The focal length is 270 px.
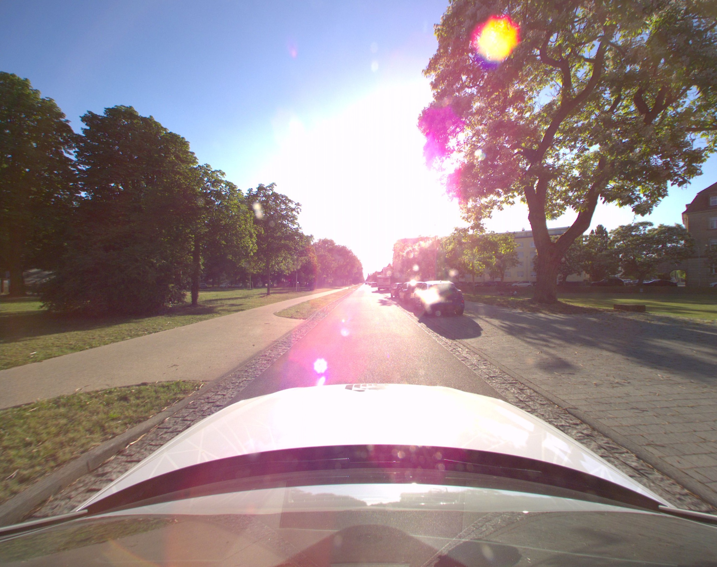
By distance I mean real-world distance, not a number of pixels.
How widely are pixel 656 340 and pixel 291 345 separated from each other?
326 inches

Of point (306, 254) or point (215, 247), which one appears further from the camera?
point (306, 254)

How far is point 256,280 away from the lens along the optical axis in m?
73.2

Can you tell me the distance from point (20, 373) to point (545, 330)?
36.6ft

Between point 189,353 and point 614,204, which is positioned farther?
point 614,204

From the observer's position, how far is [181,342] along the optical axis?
6677mm

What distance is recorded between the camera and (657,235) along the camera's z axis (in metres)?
42.8

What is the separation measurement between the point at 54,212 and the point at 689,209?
303 ft

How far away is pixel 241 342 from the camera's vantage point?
6901mm

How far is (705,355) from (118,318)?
49.5 feet

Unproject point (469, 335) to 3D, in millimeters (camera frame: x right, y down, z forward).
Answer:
(2999, 1484, 7595)

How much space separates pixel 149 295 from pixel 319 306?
8644 mm

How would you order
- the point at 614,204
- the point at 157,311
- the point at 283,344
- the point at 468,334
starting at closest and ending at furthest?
the point at 283,344 < the point at 468,334 < the point at 614,204 < the point at 157,311

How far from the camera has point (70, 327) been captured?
764 centimetres

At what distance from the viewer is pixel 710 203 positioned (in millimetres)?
49070

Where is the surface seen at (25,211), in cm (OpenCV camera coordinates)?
(-2613, -533, 2074)

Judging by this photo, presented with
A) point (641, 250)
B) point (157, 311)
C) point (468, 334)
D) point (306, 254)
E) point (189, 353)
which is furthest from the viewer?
point (641, 250)

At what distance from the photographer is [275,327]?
9.31 meters

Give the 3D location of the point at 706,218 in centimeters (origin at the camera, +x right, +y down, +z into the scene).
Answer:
(6312, -1148, 4940)

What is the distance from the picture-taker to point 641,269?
40249 millimetres

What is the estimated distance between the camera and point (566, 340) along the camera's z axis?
6.34m

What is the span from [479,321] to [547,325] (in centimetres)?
210

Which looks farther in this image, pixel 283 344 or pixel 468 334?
pixel 468 334
